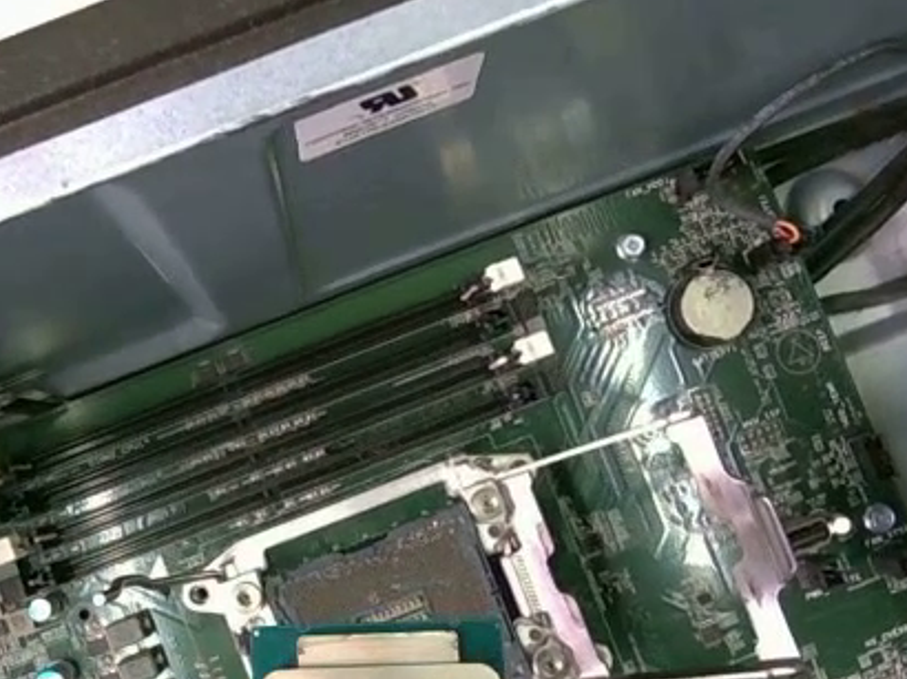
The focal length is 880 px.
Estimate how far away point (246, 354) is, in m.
0.243
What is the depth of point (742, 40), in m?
0.158
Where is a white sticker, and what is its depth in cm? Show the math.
Position in the image: (394, 105)
Endpoints: (296, 144), (480, 72)
Size in the image = sqrt((480 - 296)^2 + (144 - 72)^2) = 198 px
Physical size: about 2.9 cm
Distance = focal length * physical size / size in the image = 880 * 2.9 / 198 = 12.9 cm
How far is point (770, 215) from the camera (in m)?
0.243
